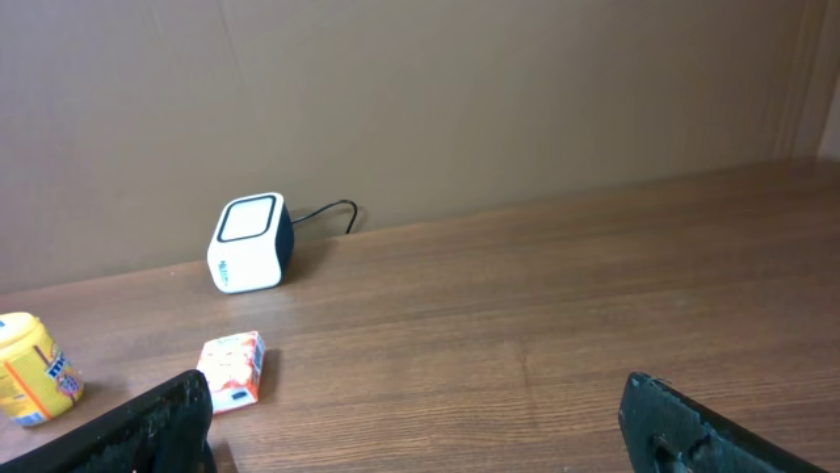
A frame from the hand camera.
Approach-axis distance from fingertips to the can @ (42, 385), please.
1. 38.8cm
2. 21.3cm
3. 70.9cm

2

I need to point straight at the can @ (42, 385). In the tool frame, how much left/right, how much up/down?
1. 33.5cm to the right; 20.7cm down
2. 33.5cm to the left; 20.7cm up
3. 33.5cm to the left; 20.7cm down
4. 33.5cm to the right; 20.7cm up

3

